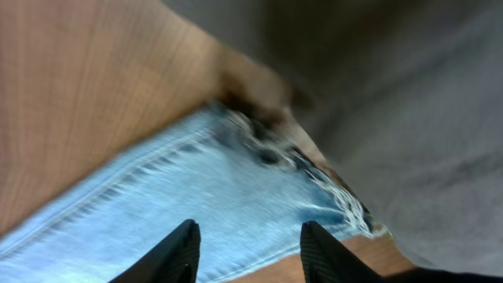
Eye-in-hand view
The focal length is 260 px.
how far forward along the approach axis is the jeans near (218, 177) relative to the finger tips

5.5 centimeters

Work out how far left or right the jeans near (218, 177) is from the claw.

left 1.8 centimeters

